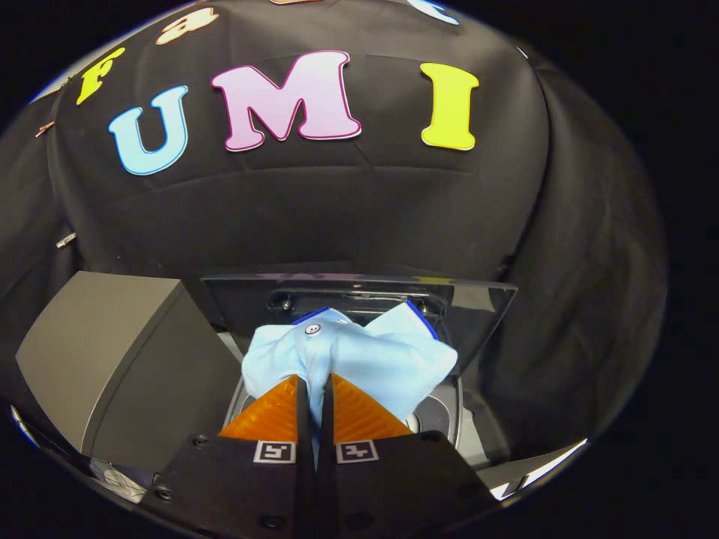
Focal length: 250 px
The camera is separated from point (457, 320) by 26.7 cm.
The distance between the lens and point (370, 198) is 64.9 cm.
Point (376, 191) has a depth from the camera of 63.6 cm.
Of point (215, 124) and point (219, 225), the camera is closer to point (215, 124).
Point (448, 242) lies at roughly 75.7 cm from the camera.
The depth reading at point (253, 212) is 65.1 cm.
